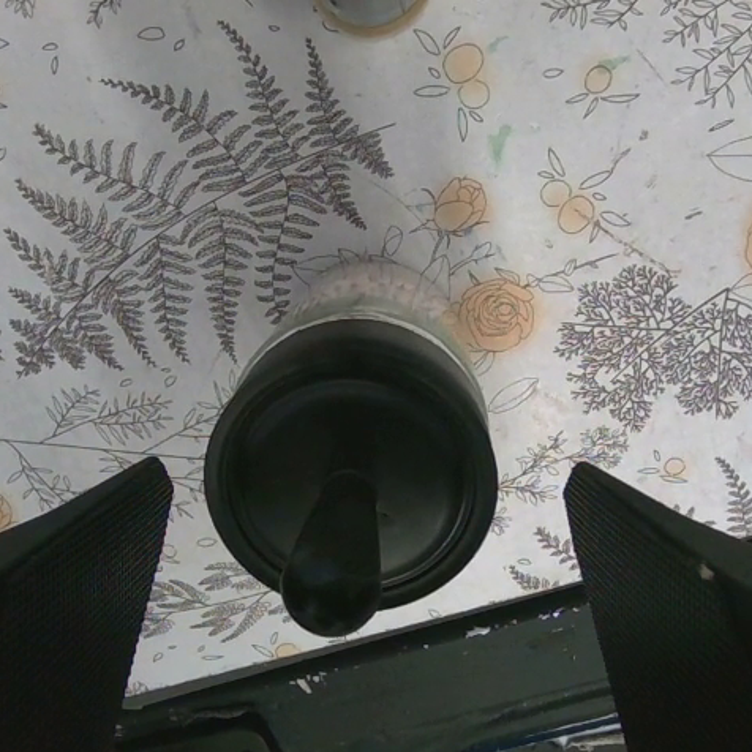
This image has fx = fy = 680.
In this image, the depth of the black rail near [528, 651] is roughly 11.1 inches.
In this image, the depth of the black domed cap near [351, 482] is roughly 5.3 inches.
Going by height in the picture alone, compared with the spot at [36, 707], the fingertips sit higher.
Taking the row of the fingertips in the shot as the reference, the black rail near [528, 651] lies below it.
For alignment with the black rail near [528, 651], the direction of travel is right.
